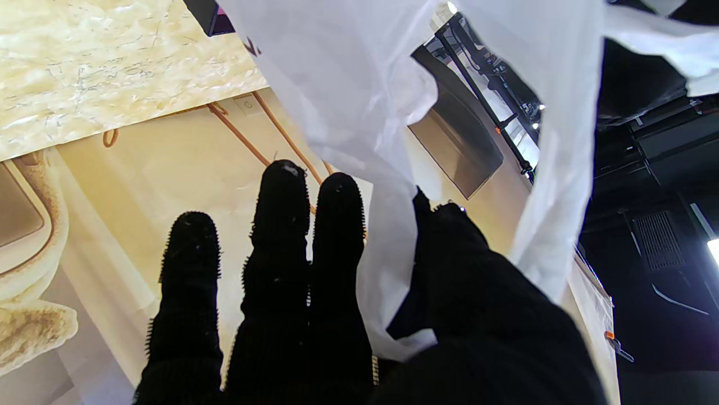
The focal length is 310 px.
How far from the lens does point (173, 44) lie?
0.325 meters

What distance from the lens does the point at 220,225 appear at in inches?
16.66

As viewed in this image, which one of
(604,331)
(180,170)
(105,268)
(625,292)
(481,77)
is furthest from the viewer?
(625,292)

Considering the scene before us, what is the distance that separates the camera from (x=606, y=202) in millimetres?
2445

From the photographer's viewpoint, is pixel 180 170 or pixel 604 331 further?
pixel 604 331

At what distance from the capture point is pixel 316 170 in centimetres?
58.7

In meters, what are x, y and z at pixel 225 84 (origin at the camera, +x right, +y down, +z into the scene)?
(-0.181, -0.175, 0.462)

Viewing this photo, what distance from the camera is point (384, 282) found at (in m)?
0.094

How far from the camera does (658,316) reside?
5.484ft

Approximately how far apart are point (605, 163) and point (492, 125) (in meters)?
2.572

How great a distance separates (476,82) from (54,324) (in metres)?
1.183

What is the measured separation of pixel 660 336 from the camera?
1595 mm

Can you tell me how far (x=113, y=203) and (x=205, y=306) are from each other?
0.345 m

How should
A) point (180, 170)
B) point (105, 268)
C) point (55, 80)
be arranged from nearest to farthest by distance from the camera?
point (55, 80), point (105, 268), point (180, 170)

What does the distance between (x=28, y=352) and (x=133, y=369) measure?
0.083 meters

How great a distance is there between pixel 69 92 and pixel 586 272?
4.080 ft

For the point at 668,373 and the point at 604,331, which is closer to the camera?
the point at 604,331

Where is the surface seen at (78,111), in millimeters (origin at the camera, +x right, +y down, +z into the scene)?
(-286, -96, 326)

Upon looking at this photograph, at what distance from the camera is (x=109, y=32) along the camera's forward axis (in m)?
0.265

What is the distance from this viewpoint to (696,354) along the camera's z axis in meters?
1.436

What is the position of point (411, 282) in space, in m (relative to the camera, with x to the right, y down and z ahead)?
(0.020, 0.024, 0.092)

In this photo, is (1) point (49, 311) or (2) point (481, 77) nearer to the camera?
(1) point (49, 311)

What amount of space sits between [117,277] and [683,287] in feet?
8.376
